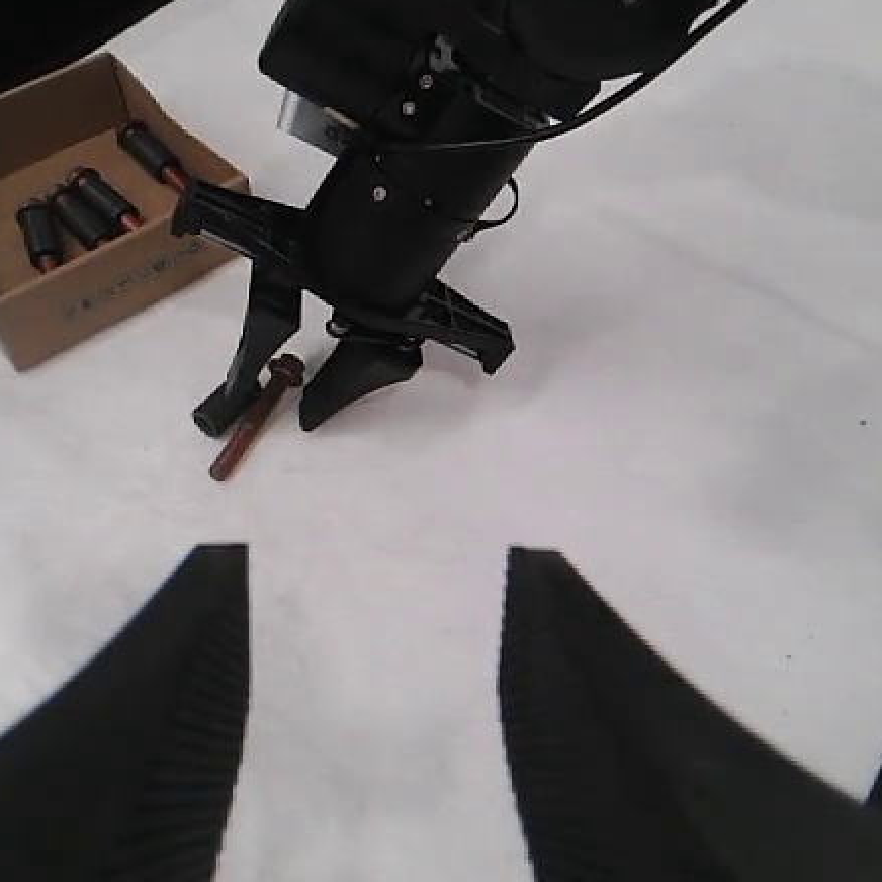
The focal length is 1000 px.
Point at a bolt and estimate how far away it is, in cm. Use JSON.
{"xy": [286, 371], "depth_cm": 48.4}
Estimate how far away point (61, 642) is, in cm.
41.8
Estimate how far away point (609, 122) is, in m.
0.605
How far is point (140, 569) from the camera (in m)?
0.437
